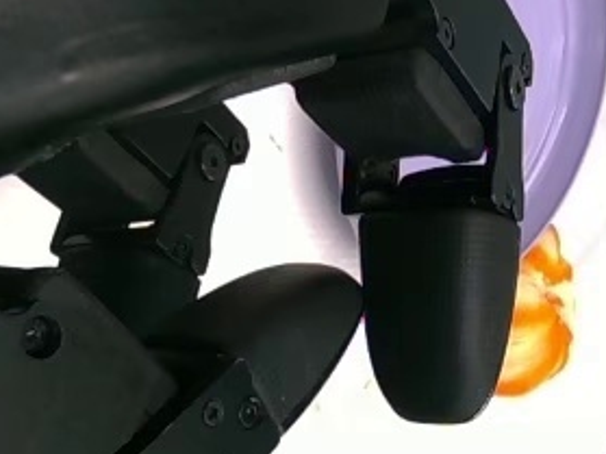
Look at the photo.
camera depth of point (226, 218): 13.4 in
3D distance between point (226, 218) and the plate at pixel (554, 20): 8.7 in
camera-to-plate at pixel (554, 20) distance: 17.6 in
